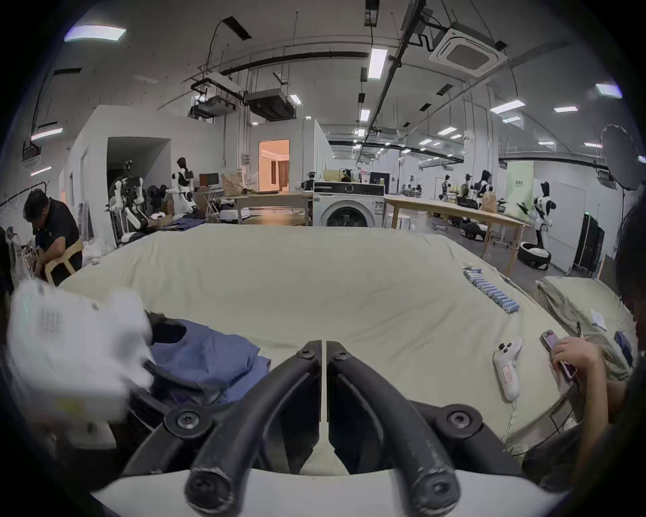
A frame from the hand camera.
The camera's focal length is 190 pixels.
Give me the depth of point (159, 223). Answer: 2.39 meters
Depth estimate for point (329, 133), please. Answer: 7.50 meters
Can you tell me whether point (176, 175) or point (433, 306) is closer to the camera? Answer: Point (433, 306)
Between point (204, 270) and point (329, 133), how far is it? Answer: 9.04 meters
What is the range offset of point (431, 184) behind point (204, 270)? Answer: 6.00 meters
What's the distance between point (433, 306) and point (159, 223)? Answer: 3.65 meters
